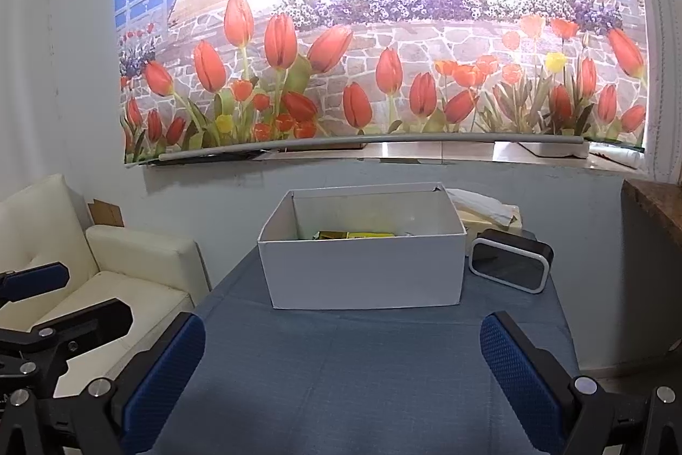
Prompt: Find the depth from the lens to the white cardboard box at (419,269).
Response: Around 44.4 cm.

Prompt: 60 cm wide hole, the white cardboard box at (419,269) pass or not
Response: Yes.

